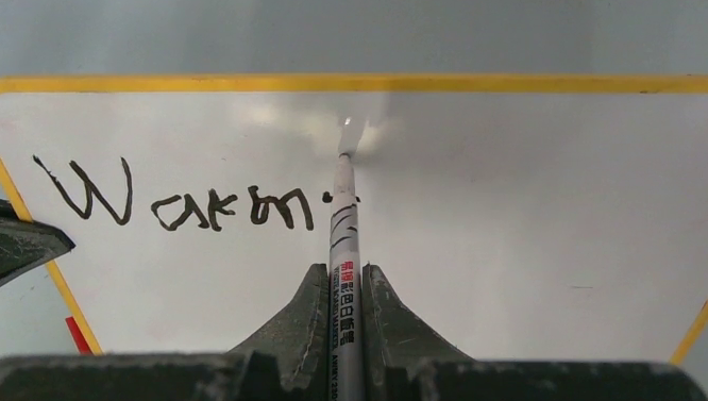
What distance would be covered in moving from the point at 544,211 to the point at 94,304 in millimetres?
246

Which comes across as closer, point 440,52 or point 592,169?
point 592,169

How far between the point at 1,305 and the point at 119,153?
0.29 meters

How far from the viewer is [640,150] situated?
0.19 m

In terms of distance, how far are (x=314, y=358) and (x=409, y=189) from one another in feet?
0.45

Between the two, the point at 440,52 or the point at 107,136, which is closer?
the point at 107,136

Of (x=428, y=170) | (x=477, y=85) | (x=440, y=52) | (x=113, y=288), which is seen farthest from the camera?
(x=440, y=52)

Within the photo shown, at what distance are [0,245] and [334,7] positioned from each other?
335mm

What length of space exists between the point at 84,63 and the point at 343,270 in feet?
1.39

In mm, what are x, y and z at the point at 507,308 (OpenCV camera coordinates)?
(83, 58, 244)

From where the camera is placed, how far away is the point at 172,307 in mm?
254

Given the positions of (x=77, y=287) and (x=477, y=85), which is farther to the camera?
(x=77, y=287)

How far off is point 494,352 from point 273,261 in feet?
0.46

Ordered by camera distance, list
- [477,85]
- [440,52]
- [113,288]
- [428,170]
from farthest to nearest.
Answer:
[440,52] > [113,288] > [428,170] > [477,85]

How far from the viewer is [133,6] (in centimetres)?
44.7

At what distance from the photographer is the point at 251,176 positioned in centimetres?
20.5

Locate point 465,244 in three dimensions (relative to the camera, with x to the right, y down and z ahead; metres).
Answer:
(0.054, 0.021, 0.221)

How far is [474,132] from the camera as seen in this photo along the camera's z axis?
0.19 meters

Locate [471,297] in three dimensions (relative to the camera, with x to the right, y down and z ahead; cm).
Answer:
(6.2, 5.1, 24.0)

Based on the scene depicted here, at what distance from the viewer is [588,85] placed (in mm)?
177

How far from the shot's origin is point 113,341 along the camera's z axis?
0.895ft

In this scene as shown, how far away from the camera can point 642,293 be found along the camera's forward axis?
0.23 meters

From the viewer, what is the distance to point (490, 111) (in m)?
0.18
